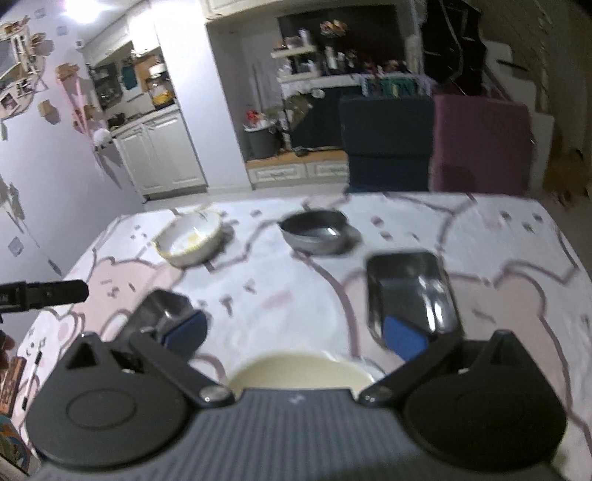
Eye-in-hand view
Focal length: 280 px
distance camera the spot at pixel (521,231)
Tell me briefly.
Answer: 15.6 inches from the camera.
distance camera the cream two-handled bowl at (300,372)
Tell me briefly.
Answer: 10.1 inches from the camera.
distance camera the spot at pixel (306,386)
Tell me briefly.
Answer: 10.1 inches from the camera.
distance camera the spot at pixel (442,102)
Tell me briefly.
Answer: 51.6 inches from the camera.
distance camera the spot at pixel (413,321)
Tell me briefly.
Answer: 12.9 inches from the camera.
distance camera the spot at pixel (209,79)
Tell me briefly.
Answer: 67.6 inches from the camera.
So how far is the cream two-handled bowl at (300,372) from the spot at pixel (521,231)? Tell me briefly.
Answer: That's roughly 18.6 inches.
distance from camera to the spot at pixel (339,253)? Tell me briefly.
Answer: Looks like 17.8 inches.
